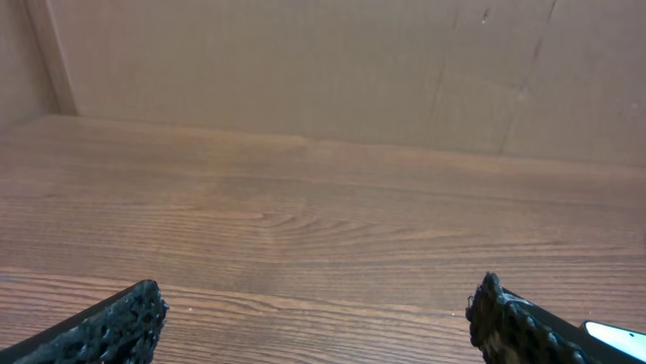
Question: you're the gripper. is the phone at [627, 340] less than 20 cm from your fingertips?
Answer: no

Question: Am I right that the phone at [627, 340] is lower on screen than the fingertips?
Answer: yes

